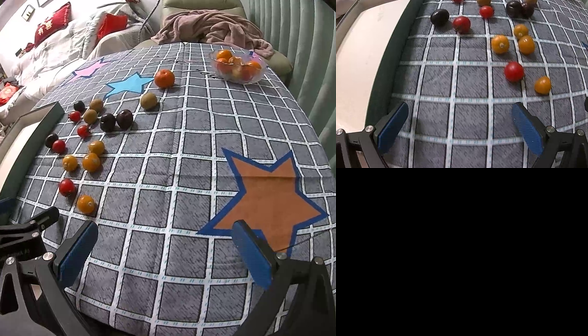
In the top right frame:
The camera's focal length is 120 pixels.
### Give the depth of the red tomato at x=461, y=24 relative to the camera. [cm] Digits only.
15.2

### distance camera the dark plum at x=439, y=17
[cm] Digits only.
16.0

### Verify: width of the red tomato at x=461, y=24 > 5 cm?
nope

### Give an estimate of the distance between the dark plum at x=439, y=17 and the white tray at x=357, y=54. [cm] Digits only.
15.8

